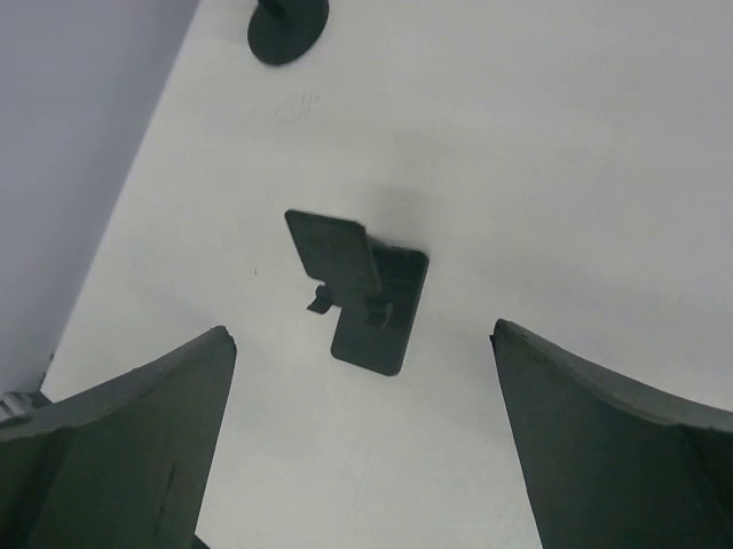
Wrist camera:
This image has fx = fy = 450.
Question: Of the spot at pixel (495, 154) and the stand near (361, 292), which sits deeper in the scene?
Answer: the spot at pixel (495, 154)

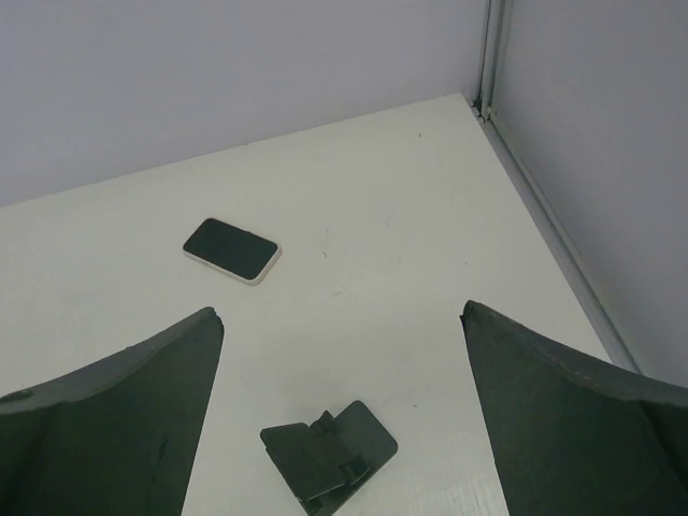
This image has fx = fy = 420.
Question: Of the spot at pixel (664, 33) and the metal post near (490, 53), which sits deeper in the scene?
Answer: the metal post near (490, 53)

